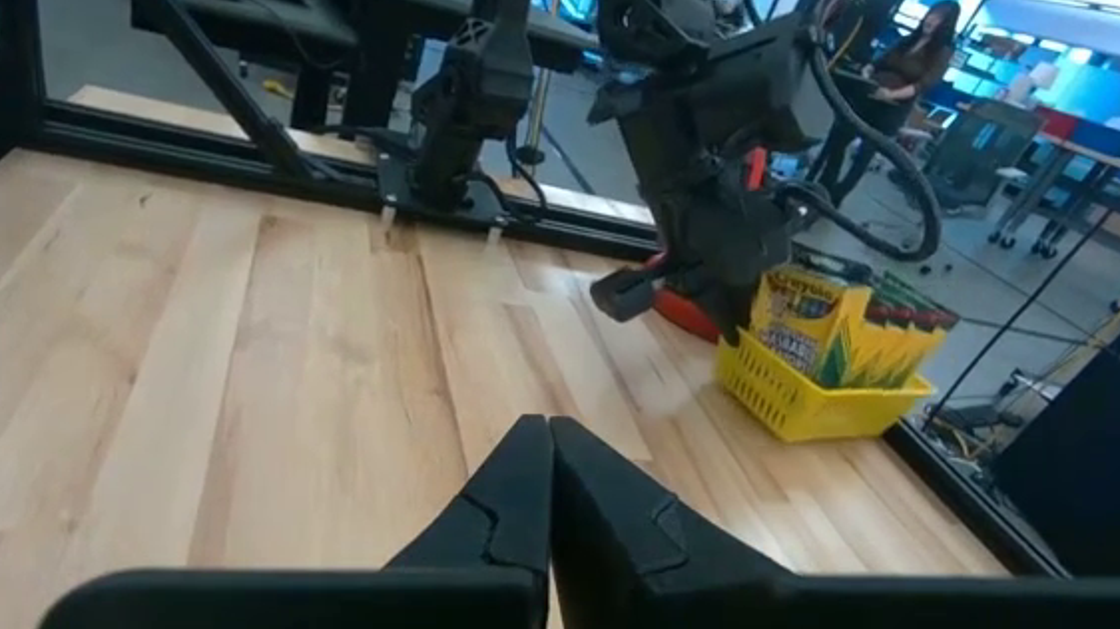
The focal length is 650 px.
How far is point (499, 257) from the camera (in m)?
0.63
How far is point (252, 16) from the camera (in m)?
0.93
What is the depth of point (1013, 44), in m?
4.05
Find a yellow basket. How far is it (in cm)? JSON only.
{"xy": [808, 413], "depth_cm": 48.8}
